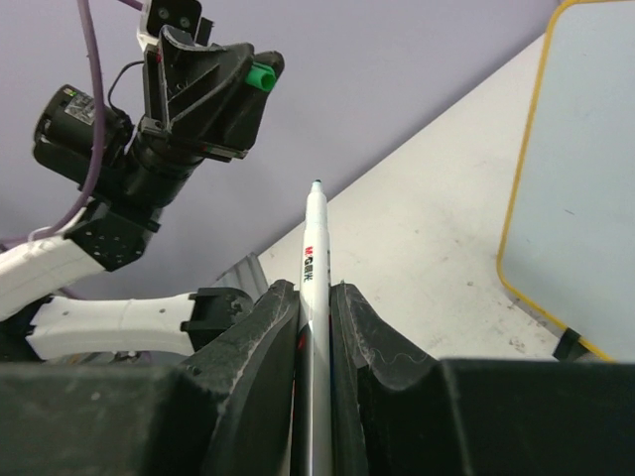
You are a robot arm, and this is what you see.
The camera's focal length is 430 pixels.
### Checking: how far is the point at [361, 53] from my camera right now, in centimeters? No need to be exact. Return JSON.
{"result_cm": 73}

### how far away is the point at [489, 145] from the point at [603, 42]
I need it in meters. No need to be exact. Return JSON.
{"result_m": 0.35}

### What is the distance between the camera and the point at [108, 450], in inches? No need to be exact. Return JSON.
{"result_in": 1}

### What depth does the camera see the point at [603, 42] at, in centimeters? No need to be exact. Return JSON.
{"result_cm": 33}

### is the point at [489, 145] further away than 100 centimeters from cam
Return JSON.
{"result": false}

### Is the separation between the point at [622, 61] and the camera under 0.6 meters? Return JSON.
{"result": true}

